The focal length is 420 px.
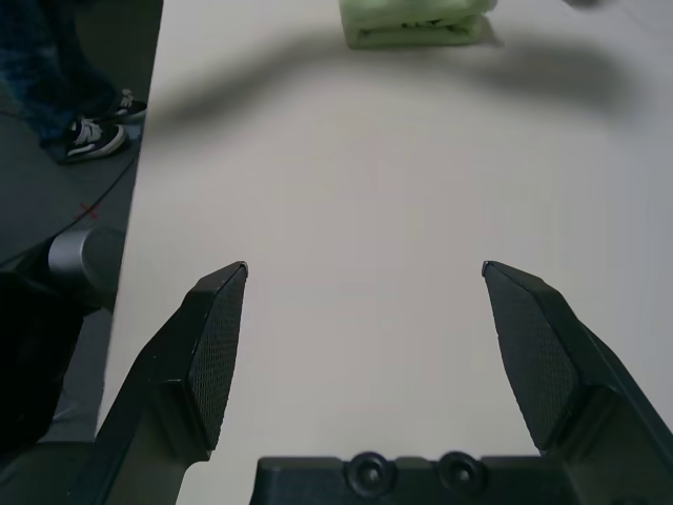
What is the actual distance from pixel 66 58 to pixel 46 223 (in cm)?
51.0

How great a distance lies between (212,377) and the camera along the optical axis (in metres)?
0.092

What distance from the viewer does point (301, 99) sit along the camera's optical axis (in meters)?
0.407

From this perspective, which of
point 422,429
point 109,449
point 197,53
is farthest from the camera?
point 197,53

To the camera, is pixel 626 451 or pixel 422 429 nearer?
pixel 626 451

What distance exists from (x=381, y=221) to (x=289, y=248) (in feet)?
0.241

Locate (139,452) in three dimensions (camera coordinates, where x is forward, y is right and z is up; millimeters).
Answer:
(67, -31, -33)

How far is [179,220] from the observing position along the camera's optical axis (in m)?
0.332

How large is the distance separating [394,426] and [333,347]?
0.061 m

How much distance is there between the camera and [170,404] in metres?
0.077

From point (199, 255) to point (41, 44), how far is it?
1.217m

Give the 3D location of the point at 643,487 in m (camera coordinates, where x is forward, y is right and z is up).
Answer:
(0.067, 0.051, -0.038)

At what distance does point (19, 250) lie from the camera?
1253 mm

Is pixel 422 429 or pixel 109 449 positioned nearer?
pixel 109 449

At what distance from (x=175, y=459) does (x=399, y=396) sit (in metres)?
0.194

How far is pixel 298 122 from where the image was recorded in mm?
390

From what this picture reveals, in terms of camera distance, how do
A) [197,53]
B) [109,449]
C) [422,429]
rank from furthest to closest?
[197,53] > [422,429] > [109,449]

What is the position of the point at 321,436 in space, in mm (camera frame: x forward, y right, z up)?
(248, -5, -111)

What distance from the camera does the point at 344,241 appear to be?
0.316m

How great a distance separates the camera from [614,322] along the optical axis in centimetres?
26.0

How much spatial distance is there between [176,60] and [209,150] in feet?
0.499

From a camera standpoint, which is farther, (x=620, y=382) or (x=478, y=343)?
(x=478, y=343)

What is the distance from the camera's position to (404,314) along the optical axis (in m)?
0.278
